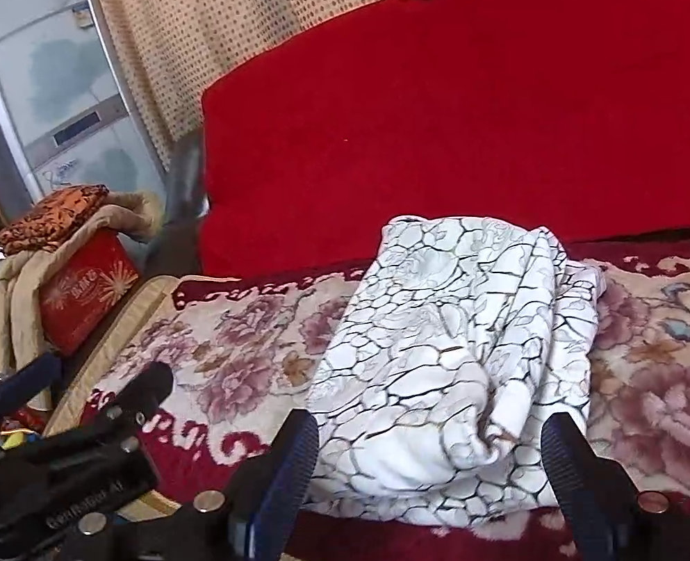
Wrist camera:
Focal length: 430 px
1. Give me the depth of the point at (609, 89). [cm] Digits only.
49.7
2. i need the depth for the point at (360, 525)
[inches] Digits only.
12.1
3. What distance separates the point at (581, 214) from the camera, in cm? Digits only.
53.2
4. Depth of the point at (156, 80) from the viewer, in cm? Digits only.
125.8
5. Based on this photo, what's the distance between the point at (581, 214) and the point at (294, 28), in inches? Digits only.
34.9
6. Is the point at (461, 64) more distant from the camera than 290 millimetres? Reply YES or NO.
YES
